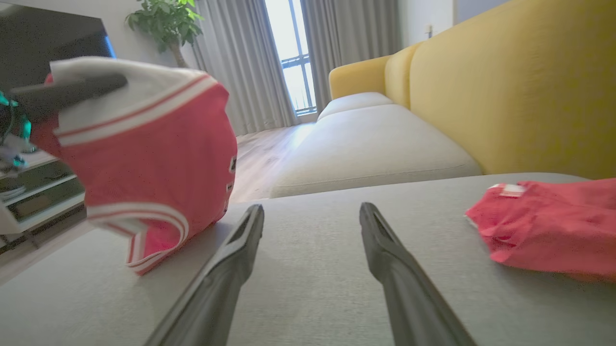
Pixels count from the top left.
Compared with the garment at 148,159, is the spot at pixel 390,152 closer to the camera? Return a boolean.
false
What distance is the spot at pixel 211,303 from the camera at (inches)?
2.5
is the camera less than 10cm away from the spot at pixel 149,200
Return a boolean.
false
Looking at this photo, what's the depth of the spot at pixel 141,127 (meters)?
0.215
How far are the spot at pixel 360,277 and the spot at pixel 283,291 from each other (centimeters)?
8.1
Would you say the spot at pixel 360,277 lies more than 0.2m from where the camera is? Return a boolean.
true
